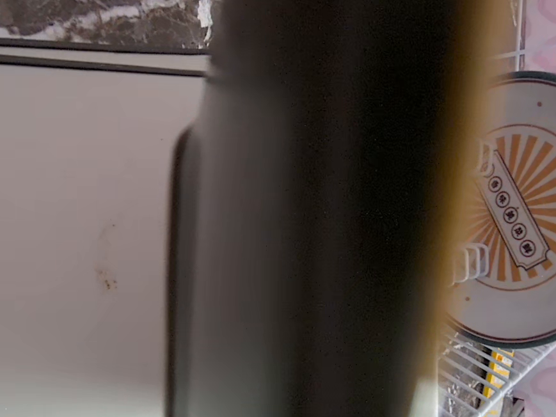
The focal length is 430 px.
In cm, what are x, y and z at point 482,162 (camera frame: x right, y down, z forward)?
(16.9, -3.4, 41.0)

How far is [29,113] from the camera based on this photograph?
0.185 meters

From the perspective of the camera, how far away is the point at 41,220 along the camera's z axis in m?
0.186

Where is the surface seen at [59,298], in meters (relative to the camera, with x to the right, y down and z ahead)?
(-0.106, 0.041, 0.191)

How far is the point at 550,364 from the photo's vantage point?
87.3 centimetres

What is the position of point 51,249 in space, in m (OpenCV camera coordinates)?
(-0.108, 0.018, 0.189)

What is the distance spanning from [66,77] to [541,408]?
99.7cm

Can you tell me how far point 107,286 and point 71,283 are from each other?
0.020m

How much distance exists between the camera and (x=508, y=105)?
382 millimetres

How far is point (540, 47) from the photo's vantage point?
2.764 ft

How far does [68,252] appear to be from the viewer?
7.70 inches

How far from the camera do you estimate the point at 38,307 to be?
18.3 cm

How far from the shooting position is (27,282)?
0.180 m

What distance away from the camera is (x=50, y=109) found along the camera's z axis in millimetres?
193
